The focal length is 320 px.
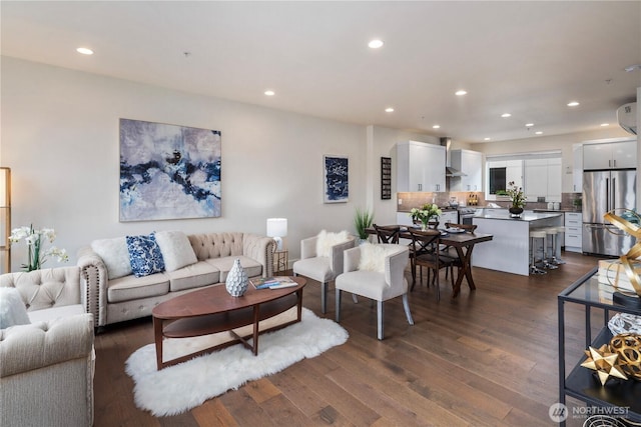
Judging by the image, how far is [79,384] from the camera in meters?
1.61

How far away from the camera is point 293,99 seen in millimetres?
4781

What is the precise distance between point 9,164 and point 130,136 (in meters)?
1.19

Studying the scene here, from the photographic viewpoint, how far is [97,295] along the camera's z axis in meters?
3.04

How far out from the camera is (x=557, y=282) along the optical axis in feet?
15.8

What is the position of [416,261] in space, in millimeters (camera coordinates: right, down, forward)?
(1305, 656, 4305)

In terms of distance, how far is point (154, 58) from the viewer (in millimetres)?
3318

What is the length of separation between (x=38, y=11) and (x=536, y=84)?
17.5 feet

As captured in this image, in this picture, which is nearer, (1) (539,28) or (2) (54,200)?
(1) (539,28)

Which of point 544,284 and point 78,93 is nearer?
point 78,93

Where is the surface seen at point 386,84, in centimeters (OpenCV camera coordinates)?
(86, -170, 414)

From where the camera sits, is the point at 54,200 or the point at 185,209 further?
the point at 185,209

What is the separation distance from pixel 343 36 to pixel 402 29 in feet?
1.71

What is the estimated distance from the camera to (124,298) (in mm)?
3174

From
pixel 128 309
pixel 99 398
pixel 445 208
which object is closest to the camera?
pixel 99 398

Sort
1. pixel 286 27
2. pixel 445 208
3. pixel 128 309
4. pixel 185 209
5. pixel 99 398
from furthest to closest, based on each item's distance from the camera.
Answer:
pixel 445 208
pixel 185 209
pixel 128 309
pixel 286 27
pixel 99 398

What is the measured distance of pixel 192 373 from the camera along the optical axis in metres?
2.38

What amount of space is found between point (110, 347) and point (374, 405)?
2.38 m

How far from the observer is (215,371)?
241 cm

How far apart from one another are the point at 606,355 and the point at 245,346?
94.9 inches

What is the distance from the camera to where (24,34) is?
283 cm

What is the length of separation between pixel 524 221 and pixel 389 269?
132 inches

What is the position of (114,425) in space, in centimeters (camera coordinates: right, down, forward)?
(-123, 127, 188)
